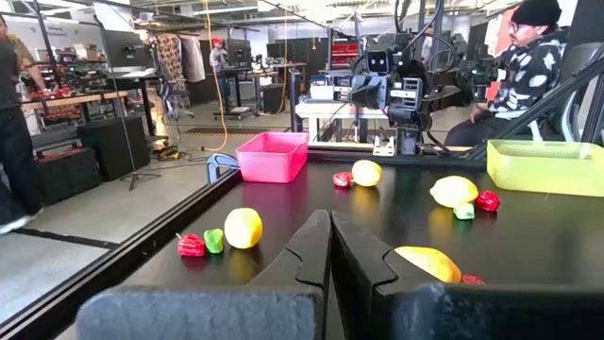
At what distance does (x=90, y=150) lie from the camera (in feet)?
9.637

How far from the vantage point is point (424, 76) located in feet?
2.124

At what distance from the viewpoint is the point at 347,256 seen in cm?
7.9

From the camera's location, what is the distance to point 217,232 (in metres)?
0.424

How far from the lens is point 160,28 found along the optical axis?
447.0cm

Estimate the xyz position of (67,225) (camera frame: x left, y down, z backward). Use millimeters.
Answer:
(1779, 396, -2274)

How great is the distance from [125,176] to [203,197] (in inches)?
125.84

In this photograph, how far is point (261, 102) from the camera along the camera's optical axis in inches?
212.38

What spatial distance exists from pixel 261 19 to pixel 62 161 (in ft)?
10.951

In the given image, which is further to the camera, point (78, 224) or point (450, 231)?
point (78, 224)

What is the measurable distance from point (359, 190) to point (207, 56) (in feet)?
16.424

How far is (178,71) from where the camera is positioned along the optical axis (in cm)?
459.6

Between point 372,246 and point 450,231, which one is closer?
point 372,246

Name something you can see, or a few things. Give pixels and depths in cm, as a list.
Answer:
- lemon (243,228): 40.4 cm

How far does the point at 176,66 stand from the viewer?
4551 millimetres

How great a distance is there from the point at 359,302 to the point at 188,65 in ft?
17.400

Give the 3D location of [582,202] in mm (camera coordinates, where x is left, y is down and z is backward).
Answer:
(-467, 50, -507)

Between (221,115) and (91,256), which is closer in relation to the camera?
(91,256)
